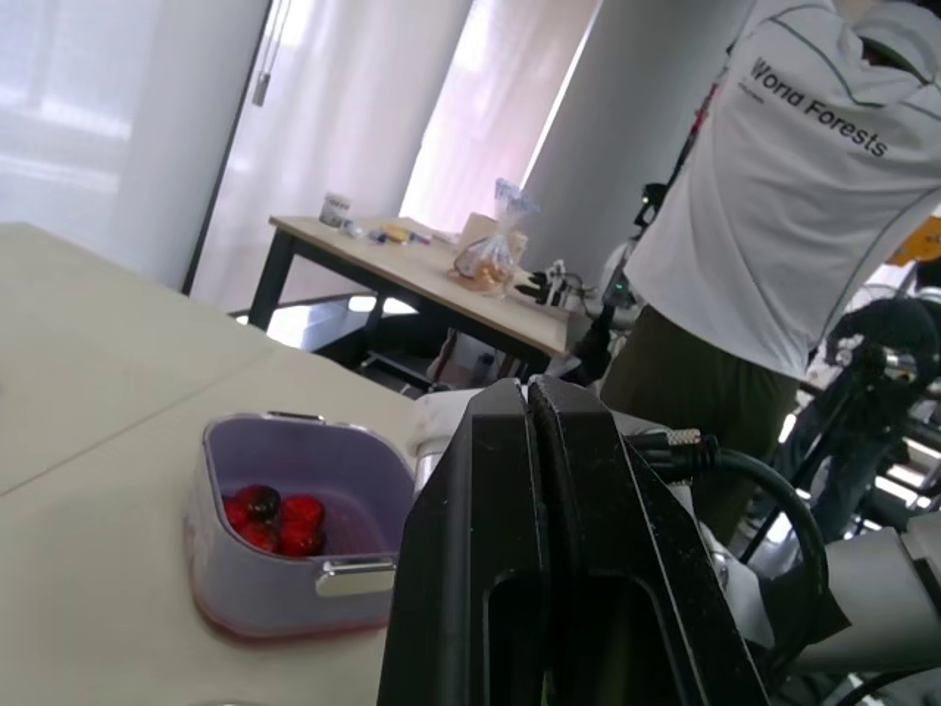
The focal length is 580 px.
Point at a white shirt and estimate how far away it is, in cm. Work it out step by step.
Pixel: (793, 178)
Edge pixels: (725, 351), (867, 63)
Size in the image = √((867 − 725)² + (351 − 63)²) = 321 px
True size ≈ 48.3 cm
Distance from the camera = focal length × true size ÷ size in the image = 580 × 48.3 ÷ 321 = 87.3 cm
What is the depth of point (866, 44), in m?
0.89
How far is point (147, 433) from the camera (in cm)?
45.4
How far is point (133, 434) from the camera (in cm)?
44.5
